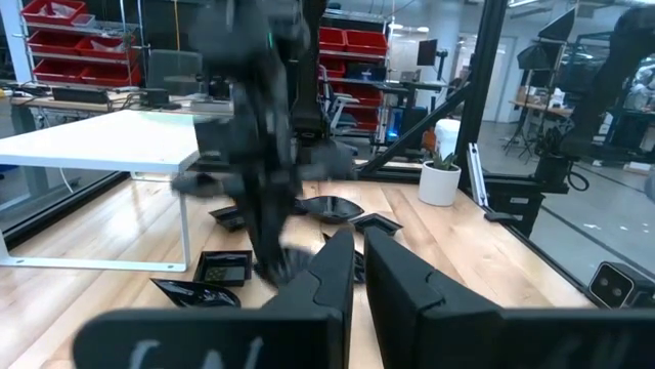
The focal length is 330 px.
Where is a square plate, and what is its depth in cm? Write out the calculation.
Position in the image: (374, 219)
Opposite edges: (350, 221), (402, 226)
Size in the image = sqrt((402 - 350)^2 + (226 - 221)^2) = 52 px
Actual size: about 8.6 cm
Distance from the camera = focal length * actual size / size in the image = 330 * 8.6 / 52 = 54.6 cm
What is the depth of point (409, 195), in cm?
71.5
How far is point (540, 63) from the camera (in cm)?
330.4
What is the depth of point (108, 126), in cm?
47.8
